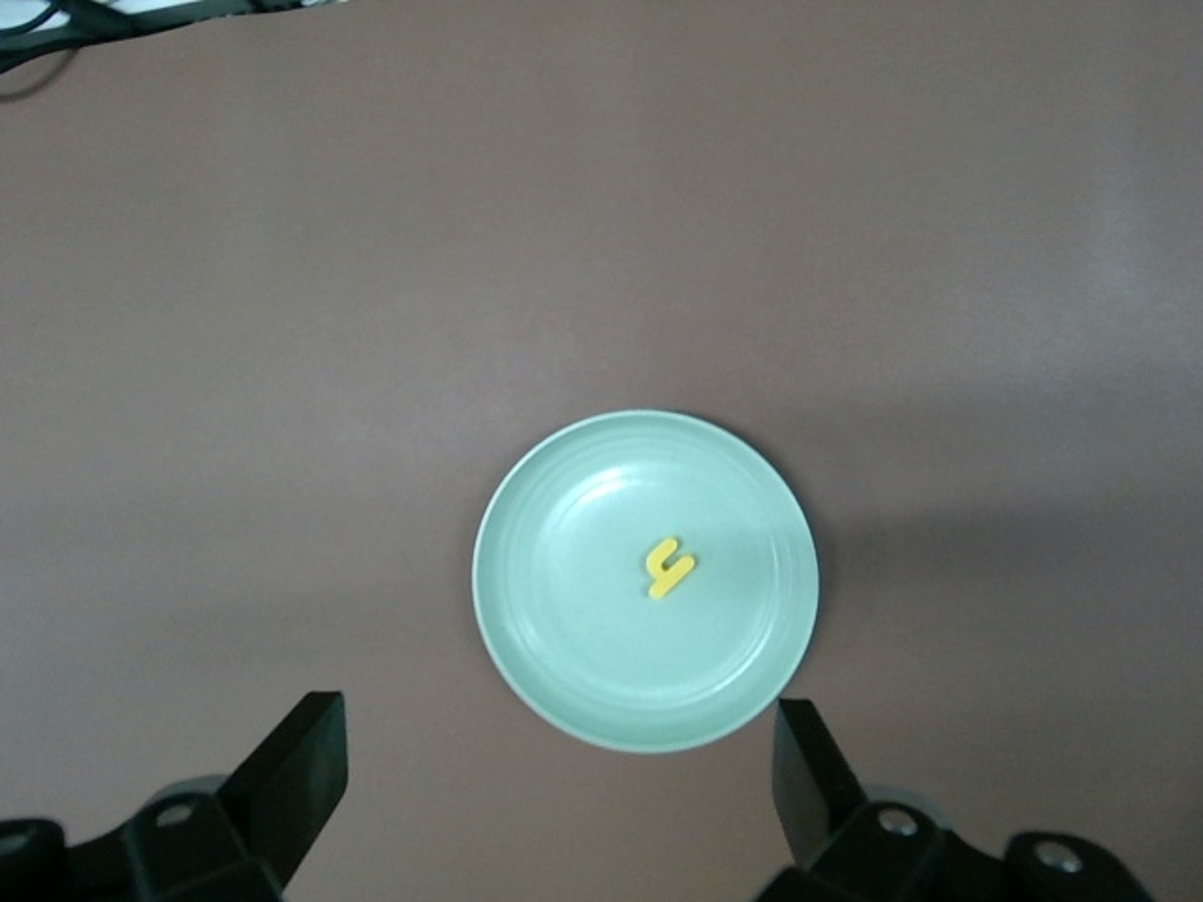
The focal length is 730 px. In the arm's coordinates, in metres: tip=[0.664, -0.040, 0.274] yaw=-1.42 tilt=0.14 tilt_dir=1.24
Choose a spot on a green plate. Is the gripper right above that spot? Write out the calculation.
Green plate: pixel (645, 579)
Where the gripper would land: (646, 551)
Error right in the picture ≈ -0.001 m
Error up in the picture ≈ -0.017 m
Picture right, in the arm's axes = (cos(yaw), sin(yaw)) = (cos(-1.42), sin(-1.42)) = (0.150, -0.989)
Picture up, in the arm's axes = (-sin(yaw), cos(yaw)) = (0.989, 0.150)
Move = error right × picture right + error up × picture up = -0.001 × (0.150, -0.989) + (-0.017) × (0.989, 0.150) = (-0.017, -0.002) m
New position = tip + move = (0.664, -0.040) + (-0.017, -0.002) = (0.647, -0.042) m
Distance to move = √((-0.017)² + (-0.002)²) = 0.017 m
Lined up (within 0.02 m)? 0.017 < 0.02, so yes
